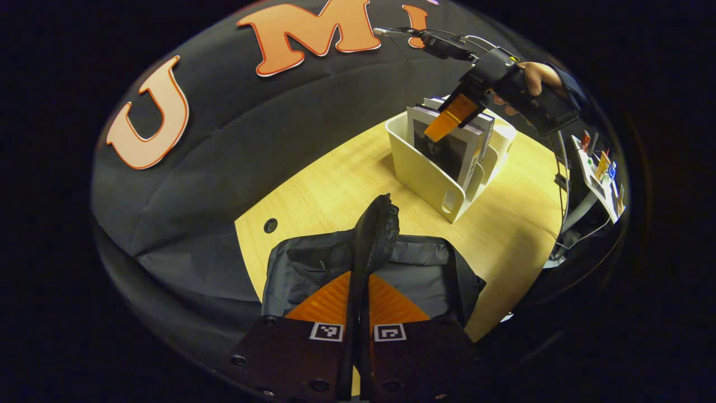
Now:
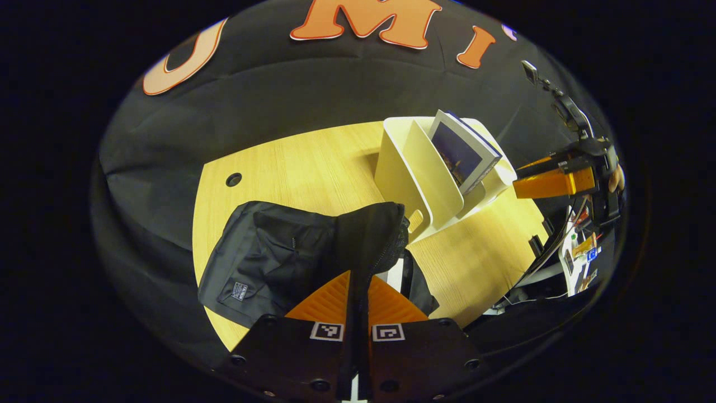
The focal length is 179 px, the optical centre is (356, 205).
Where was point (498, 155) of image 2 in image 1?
[490, 118]
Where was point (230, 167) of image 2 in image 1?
[261, 215]
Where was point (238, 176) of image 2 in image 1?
[273, 221]
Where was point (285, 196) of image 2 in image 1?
[326, 222]
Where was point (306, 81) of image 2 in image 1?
[295, 114]
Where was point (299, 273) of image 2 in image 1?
hidden
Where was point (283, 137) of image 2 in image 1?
[297, 171]
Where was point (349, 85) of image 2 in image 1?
[333, 105]
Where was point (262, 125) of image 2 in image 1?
[274, 167]
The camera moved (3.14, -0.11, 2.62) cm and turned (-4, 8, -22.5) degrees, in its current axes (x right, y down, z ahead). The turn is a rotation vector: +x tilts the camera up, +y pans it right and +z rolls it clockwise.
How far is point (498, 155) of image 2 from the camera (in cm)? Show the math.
Same point in image 1: (490, 118)
Lens distortion: too large to triangulate
Depth ~ 23.0 cm
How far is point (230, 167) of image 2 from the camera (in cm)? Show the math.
Same point in image 1: (261, 215)
Lens distortion: too large to triangulate
Depth ~ 42.9 cm
